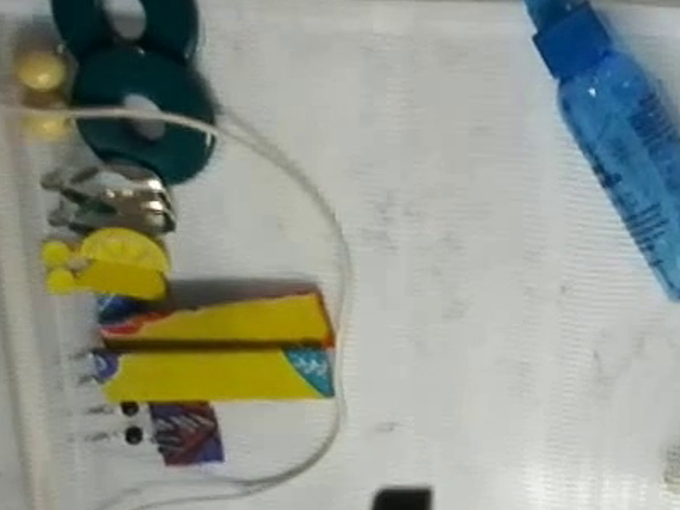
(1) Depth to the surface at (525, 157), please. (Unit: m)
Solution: Looks like 0.456 m.
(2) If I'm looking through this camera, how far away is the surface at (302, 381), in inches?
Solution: About 20.3 in from the camera.
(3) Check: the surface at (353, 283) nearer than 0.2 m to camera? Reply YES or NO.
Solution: NO
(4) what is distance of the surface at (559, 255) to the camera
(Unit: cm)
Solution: The depth is 46.3 cm.
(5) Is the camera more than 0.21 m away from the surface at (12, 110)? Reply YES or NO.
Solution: YES
